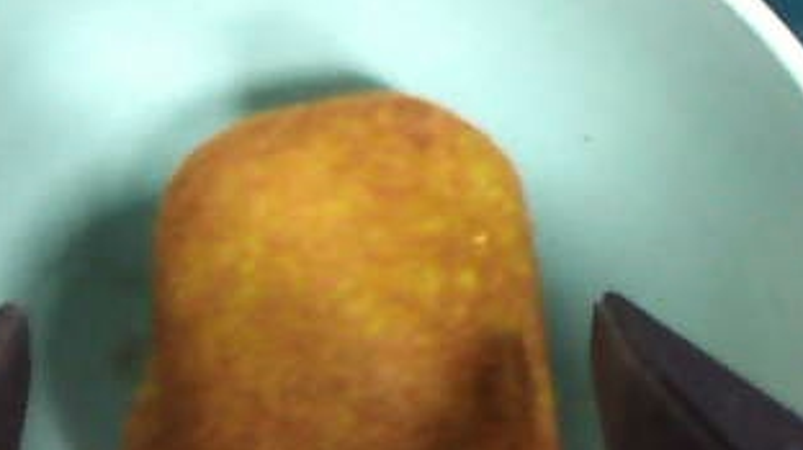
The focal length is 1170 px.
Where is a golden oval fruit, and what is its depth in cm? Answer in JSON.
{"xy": [338, 371], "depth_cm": 13.1}
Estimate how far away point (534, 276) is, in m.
0.152
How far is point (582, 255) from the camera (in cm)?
17.1
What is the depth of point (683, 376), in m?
0.101
